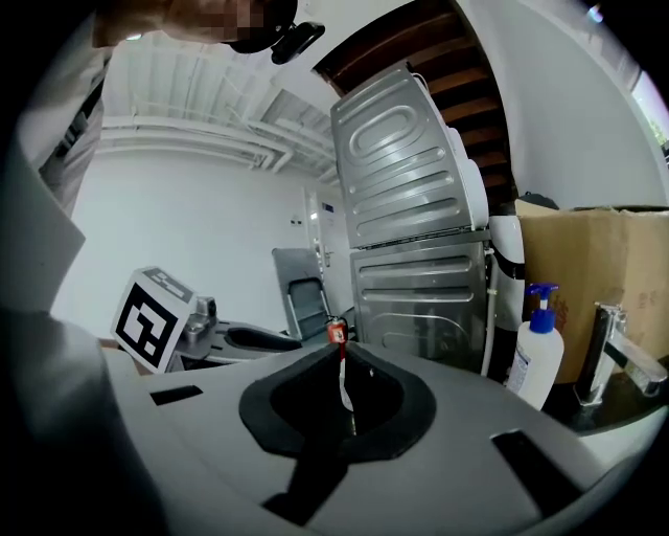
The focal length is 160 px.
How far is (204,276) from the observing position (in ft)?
4.073

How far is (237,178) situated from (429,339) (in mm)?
2288

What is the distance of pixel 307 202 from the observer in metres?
2.291

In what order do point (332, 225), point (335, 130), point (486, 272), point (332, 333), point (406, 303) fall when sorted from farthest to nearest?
1. point (332, 225)
2. point (332, 333)
3. point (335, 130)
4. point (406, 303)
5. point (486, 272)

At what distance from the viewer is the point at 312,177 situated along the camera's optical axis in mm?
2406

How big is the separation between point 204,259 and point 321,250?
1.470 metres

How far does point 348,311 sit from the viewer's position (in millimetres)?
2546

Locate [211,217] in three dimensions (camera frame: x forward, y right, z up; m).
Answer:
(1.331, -1.334, 0.507)

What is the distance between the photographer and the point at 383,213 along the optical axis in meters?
0.557

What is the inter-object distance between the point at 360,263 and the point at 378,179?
34.1 cm

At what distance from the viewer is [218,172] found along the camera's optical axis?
1.387m

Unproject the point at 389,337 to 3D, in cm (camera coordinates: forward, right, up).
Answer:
(58.4, 19.7, -28.6)

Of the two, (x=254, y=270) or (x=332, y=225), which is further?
(x=332, y=225)

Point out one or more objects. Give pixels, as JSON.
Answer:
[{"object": "thin slit", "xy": [344, 382]}]

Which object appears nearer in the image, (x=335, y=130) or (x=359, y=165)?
(x=359, y=165)

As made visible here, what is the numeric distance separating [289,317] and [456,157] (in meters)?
1.816

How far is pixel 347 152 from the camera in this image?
2.055ft

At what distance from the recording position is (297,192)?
217.9 centimetres
